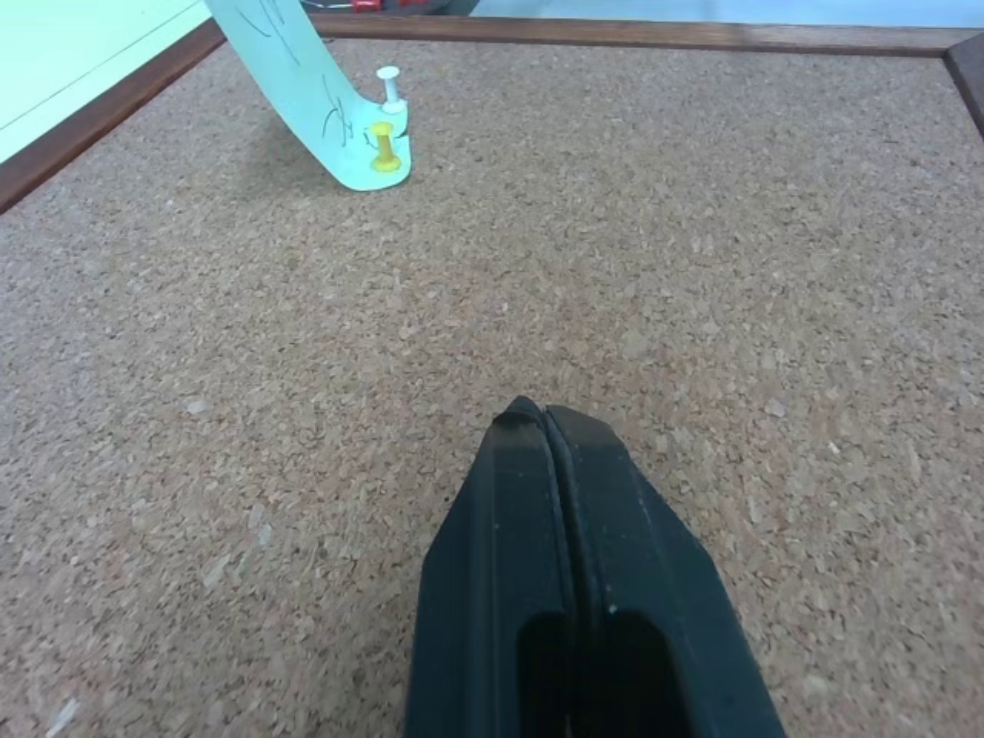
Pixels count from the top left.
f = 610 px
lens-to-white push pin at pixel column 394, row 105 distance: 18.5 cm
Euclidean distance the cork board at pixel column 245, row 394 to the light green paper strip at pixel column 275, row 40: 9.5 cm
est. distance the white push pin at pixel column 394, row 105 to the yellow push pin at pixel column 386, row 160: 2.7 cm
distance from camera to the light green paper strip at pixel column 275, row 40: 15.2 cm
